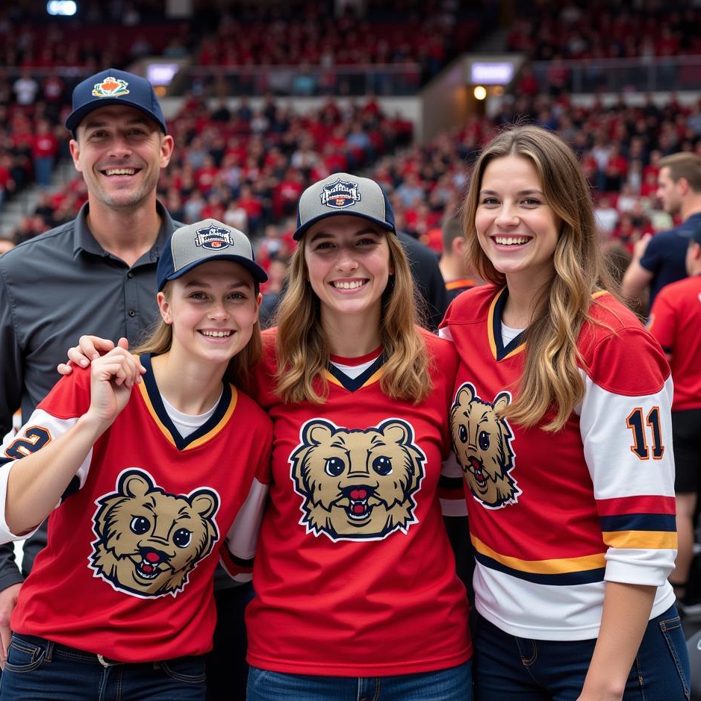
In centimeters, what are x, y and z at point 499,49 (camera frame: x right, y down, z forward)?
(360, -730, 2488)

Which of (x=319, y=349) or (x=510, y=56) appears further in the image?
(x=510, y=56)

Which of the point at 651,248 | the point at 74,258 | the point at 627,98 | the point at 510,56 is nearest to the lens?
the point at 74,258

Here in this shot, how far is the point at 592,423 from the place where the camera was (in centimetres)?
201

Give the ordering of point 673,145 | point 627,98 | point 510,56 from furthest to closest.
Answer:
point 510,56 → point 627,98 → point 673,145

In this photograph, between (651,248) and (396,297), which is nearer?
(396,297)

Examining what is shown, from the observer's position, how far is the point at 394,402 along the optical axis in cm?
222

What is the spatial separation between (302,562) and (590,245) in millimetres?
902

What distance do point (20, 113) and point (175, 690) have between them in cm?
2121

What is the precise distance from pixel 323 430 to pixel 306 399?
89 millimetres

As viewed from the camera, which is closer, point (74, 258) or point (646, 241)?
point (74, 258)

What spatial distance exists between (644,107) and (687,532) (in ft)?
45.3

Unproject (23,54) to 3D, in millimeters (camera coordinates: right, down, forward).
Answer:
(-8331, -7532, 25988)

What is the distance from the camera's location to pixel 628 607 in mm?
1962

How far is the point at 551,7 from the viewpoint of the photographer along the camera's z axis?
80.2ft

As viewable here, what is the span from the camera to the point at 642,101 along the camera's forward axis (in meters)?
18.5

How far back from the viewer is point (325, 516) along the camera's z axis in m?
2.15

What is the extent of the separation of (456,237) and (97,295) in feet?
8.38

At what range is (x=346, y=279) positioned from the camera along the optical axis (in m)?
2.25

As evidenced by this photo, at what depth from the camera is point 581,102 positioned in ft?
62.8

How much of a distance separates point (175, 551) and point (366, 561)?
0.40 meters

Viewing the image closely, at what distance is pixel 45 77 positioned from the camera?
886 inches

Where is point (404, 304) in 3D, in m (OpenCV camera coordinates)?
(0.12, -0.10, 2.31)
